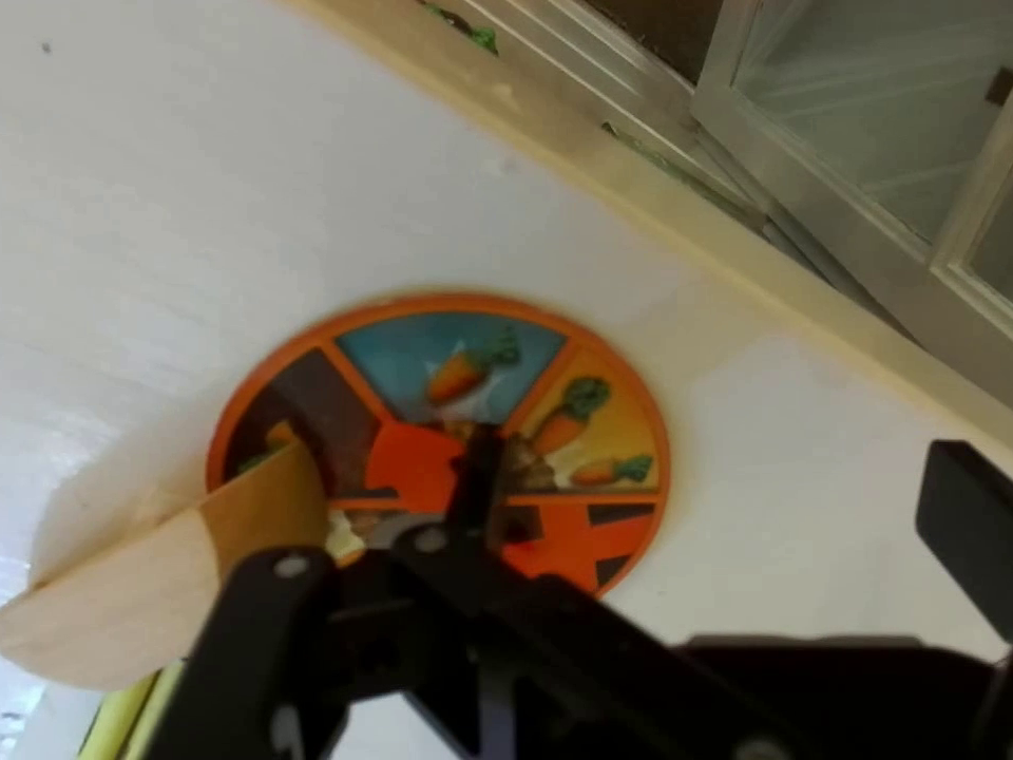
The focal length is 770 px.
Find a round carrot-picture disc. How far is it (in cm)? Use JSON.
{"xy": [448, 365], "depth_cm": 15.0}
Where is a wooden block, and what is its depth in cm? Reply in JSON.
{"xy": [101, 624], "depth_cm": 14.3}
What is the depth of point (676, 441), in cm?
17.1
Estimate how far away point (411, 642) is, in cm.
11.5
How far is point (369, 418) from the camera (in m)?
0.154
